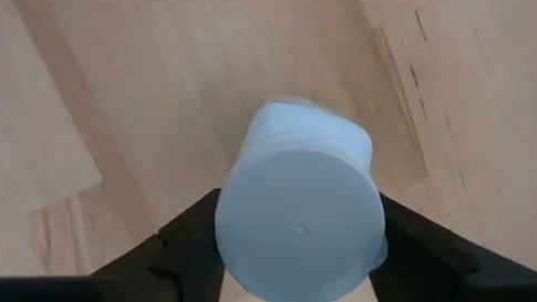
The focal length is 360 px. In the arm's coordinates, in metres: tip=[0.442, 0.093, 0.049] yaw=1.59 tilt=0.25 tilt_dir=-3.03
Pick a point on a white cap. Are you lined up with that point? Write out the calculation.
White cap: at (301, 219)
Going straight down, the gripper lands at: (298, 201)
Offset right in the picture ≈ -0.002 m
Offset up in the picture ≈ 0.005 m, after correcting for the viewing angle (in raw pixels, the point is below the landing spot)
Picture right, in the arm's axes = (cos(yaw), sin(yaw)) = (cos(1.59), sin(1.59)) = (-0.019, 1.000)
Picture up, in the arm's axes = (-sin(yaw), cos(yaw)) = (-1.000, -0.019)
Move = offset right × picture right + offset up × picture up = -0.002 × (-0.019, 1.000) + 0.005 × (-1.000, -0.019) = (-0.005, -0.002) m
Goal = tip + move = (0.442, 0.093) + (-0.005, -0.002) = (0.437, 0.091) m
Distance to move = √((-0.005)² + (-0.002)²) = 0.005 m
Lined up (within 0.02 m)? 0.005 < 0.02, so yes
